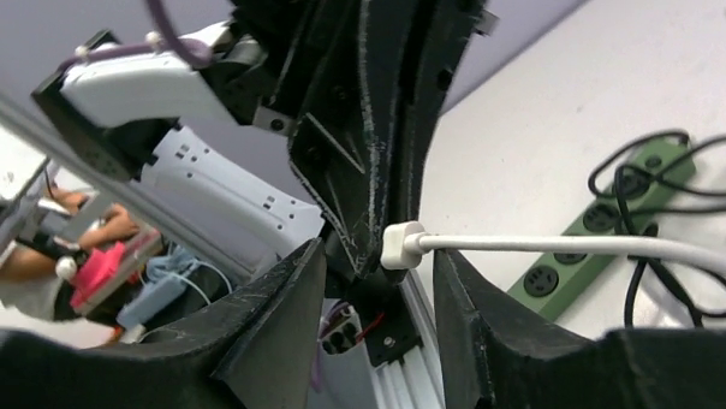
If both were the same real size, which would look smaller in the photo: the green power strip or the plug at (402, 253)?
The green power strip.
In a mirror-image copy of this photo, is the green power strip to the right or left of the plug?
Left.
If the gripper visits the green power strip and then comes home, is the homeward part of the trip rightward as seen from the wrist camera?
No.
